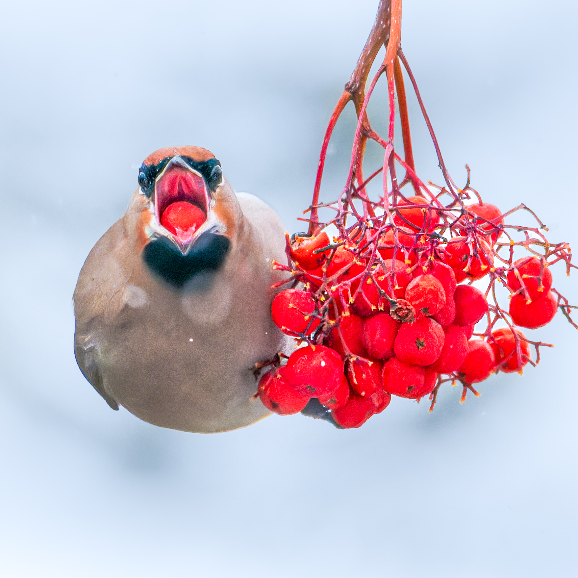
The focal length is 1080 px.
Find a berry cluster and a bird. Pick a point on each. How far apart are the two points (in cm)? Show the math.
Berry cluster: pixel (406, 309), depth ~ 25.0 cm
Bird: pixel (182, 298), depth ~ 31.6 cm
Difference in the image plane ~ 5.9 cm
Depth difference = 31.6 - 25.0 = 6.6 cm
Distance = sqrt(difference in the image plane**2 + depth difference**2) = sqrt(5.9**2 + 6.6**2) = 8.9 cm
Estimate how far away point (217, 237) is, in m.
0.31
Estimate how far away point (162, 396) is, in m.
0.32
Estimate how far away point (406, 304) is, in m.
0.25
